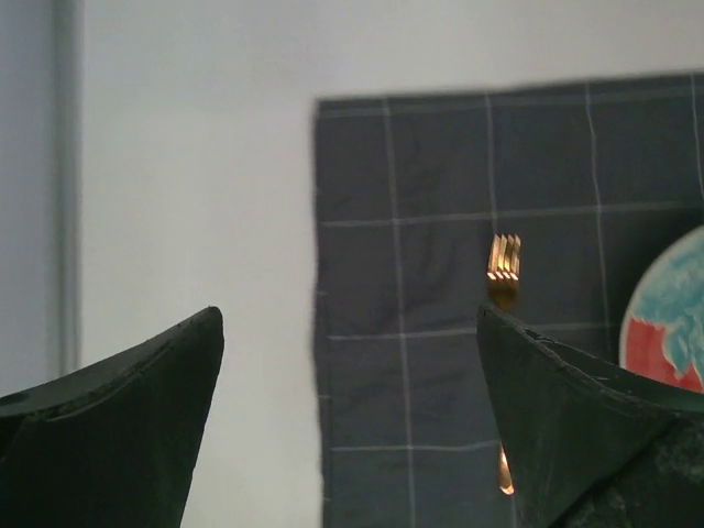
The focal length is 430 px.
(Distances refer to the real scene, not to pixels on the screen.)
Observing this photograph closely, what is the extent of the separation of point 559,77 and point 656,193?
12.9cm

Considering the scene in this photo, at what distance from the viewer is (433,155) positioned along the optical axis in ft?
1.216

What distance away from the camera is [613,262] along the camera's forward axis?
360 millimetres

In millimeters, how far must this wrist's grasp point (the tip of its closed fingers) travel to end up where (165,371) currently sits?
64

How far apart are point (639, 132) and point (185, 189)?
1.315 feet

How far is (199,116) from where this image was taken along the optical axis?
38.9cm

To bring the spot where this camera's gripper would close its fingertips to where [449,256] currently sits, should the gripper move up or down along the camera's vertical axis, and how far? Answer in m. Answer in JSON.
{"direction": "up", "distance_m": 0.025}

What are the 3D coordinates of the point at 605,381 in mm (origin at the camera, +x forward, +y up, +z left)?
(83, -23, -49)

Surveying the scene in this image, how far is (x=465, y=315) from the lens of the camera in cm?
36.2

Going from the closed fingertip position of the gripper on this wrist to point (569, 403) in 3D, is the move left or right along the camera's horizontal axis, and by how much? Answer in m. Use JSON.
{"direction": "right", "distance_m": 0.045}

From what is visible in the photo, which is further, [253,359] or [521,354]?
[253,359]

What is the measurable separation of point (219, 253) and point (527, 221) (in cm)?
27.1

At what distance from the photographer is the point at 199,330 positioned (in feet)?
0.412

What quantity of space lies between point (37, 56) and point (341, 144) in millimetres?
331

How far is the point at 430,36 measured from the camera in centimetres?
37.9

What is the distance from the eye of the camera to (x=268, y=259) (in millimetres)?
379

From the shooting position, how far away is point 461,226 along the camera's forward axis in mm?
368

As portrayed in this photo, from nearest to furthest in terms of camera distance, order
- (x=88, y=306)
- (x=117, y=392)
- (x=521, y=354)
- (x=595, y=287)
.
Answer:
(x=117, y=392) → (x=521, y=354) → (x=595, y=287) → (x=88, y=306)

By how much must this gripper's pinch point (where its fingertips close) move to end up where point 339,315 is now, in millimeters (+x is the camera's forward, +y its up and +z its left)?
(218, -24, 12)

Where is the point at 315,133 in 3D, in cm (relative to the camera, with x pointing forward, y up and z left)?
(37.9, 11.6, 3.6)

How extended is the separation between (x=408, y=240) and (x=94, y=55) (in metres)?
0.341

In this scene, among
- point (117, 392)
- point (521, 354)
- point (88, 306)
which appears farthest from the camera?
point (88, 306)

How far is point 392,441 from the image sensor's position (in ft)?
1.186

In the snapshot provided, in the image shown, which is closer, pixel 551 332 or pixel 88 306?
pixel 551 332

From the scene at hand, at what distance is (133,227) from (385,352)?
0.254 meters

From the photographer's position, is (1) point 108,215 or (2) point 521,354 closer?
(2) point 521,354

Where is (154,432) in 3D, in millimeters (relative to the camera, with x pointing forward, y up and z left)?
(97, -38, 46)
